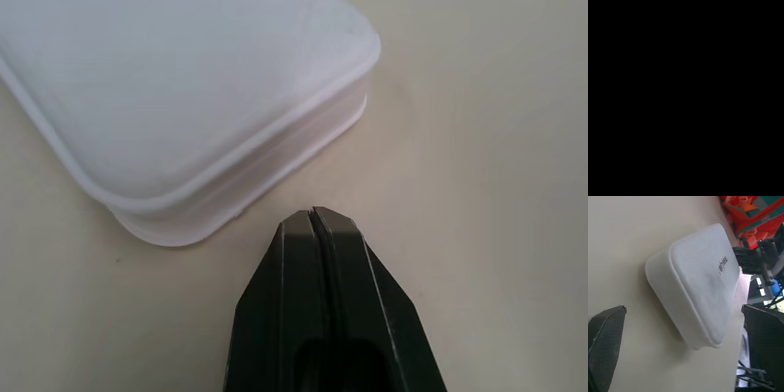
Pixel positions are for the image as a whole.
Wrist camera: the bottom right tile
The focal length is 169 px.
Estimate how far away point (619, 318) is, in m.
0.09
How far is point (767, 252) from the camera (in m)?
0.28
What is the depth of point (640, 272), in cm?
12.2
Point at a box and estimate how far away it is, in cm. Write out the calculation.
Position in the image: (699, 285)
Edge pixels: (679, 240), (724, 336)
Size in the image = √((724 - 679)² + (336 - 240)²) = 106 px
Physical size ≈ 7.7 cm
Depth = focal length · physical size / size in the image = 169 · 7.7 / 106 = 12.3 cm
